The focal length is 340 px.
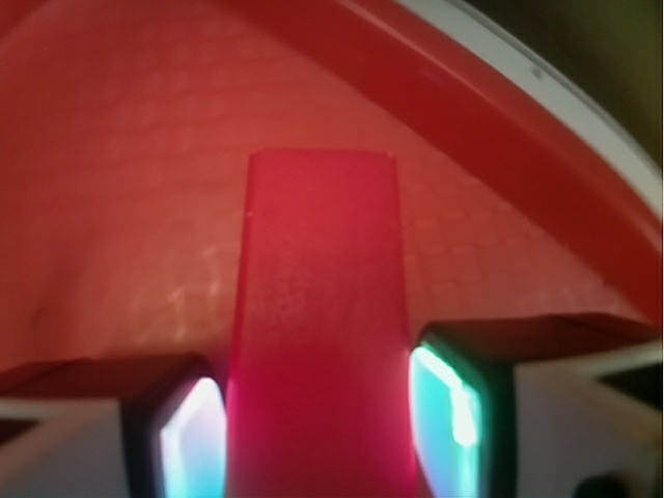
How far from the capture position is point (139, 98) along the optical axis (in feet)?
0.299
